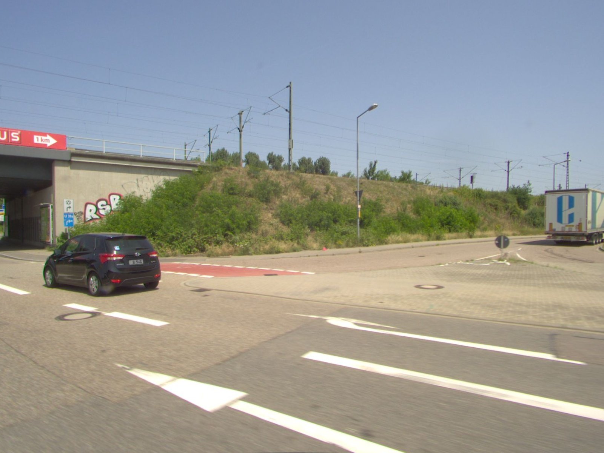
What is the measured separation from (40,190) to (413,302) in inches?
1274

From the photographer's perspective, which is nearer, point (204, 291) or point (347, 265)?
point (204, 291)

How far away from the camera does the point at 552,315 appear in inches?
278

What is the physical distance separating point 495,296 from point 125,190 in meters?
26.7

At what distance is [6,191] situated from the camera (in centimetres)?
3591

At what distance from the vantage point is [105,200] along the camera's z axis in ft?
89.6

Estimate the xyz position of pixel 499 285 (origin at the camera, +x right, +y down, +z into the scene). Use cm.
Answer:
(569, 164, 1082)

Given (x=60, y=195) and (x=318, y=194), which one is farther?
(x=318, y=194)

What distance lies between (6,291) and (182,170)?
21440mm

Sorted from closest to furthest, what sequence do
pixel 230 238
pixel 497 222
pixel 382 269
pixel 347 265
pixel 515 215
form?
pixel 382 269 → pixel 347 265 → pixel 230 238 → pixel 497 222 → pixel 515 215

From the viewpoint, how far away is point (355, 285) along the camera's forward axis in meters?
10.9

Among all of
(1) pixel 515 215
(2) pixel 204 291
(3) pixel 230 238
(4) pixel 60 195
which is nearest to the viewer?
(2) pixel 204 291

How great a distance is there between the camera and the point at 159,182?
97.1ft

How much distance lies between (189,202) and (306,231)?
8.16 metres

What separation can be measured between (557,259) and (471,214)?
2148 cm

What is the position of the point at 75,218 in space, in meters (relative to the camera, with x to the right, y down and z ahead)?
(-16.17, -0.58, 26.09)

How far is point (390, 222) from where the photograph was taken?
101ft

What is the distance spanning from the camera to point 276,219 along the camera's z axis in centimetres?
2634

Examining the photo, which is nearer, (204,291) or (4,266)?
(204,291)

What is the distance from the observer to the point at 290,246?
22.1 meters

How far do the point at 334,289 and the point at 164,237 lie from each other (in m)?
14.8

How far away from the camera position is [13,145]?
24.7 meters

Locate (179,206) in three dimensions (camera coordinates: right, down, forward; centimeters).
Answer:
(-795, -124, 2393)
